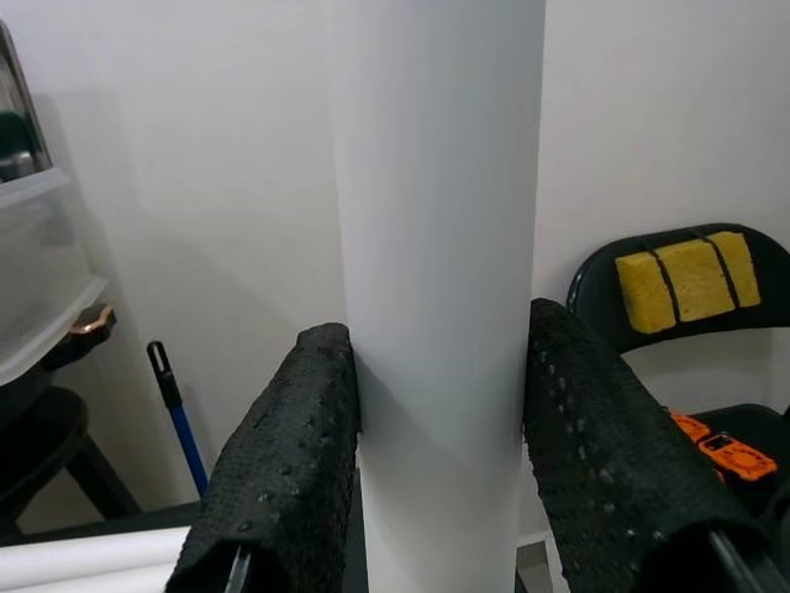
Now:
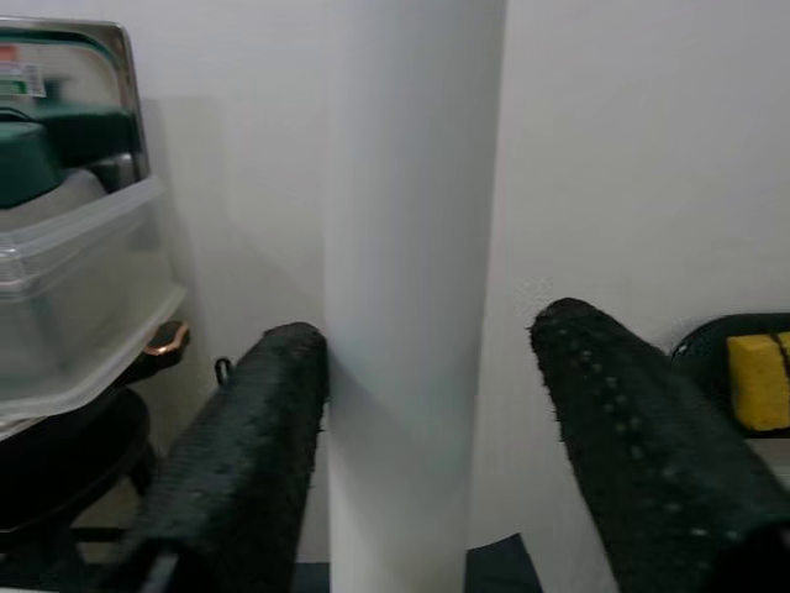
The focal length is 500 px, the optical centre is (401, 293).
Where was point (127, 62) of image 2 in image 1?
[11, 59]
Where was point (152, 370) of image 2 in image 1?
[81, 351]
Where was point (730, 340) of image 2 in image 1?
[617, 260]
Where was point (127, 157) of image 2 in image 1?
[26, 155]
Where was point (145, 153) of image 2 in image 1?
[44, 150]
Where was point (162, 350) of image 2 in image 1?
[88, 328]
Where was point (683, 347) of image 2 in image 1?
[580, 275]
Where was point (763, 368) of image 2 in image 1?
[645, 280]
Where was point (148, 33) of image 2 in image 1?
[27, 27]
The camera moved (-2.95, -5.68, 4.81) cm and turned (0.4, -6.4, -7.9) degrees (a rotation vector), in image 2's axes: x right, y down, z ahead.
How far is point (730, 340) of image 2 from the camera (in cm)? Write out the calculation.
Match in image 1: (617, 260)
Lens distortion: small
Corrected for the turn = (617, 260) rotated by (-0.4, 6.4, 7.9) degrees = (689, 297)
Parallax in y = 297 − 340 = -43 px
Pixels from centre = 297 − 293 = 4 px
Depth = (focal length × move down − pixels from centre × move ahead) ÷ parallax = (500 × (-5.68) − 4 × 4.81) ÷ (-43) = (-2840 − 19.24) ÷ (-43) = -2859.24 ÷ (-43) = 66.5 cm
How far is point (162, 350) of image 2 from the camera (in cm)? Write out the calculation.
Match in image 1: (88, 328)
Lens distortion: small
Corrected for the turn = (88, 328) rotated by (-0.4, 6.4, 7.9) degrees = (159, 292)
Parallax in y = 292 − 350 = -58 px
Pixels from centre = 292 − 293 = -1 px
Depth = (focal length × move down − pixels from centre × move ahead) ÷ parallax = (500 × (-5.68) − (-1) × 4.81) ÷ (-58) = (-2840 − (-4.81)) ÷ (-58) = -2835.19 ÷ (-58) = 48.9 cm
